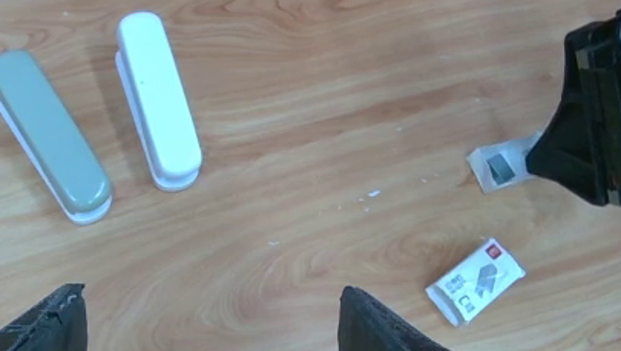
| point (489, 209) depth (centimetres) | 47.3 |
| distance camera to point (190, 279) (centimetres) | 39.6 |
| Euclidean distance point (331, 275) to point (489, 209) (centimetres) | 12.6 |
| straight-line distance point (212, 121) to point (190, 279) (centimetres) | 10.9 |
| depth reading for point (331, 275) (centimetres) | 42.2 |
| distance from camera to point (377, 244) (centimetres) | 44.0 |
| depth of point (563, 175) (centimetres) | 43.7 |
